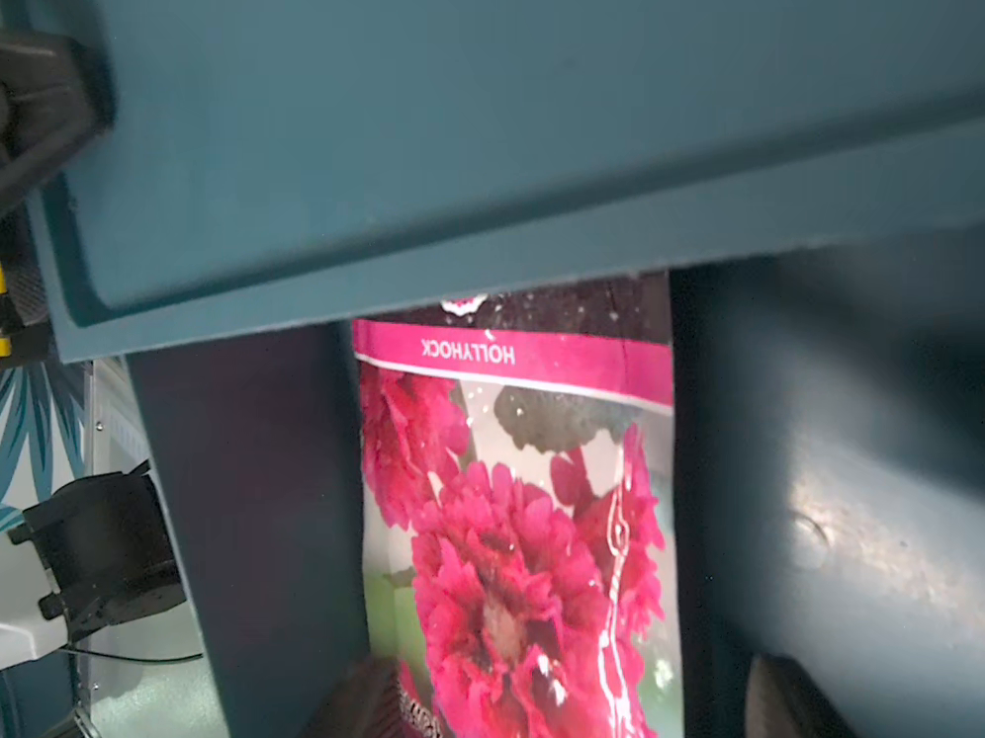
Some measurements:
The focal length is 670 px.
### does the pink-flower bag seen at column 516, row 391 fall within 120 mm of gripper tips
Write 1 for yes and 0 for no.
1

